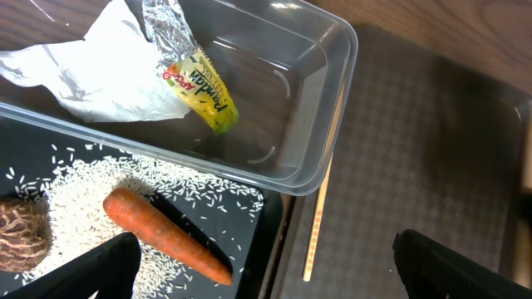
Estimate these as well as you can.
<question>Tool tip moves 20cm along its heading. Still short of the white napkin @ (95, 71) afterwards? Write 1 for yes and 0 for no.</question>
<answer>0</answer>
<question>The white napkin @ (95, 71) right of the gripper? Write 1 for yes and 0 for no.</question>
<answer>0</answer>
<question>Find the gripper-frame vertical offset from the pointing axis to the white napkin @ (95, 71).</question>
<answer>up 3.2cm</answer>
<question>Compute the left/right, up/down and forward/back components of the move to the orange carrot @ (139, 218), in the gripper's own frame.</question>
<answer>left 10.5cm / down 7.6cm / forward 10.3cm</answer>
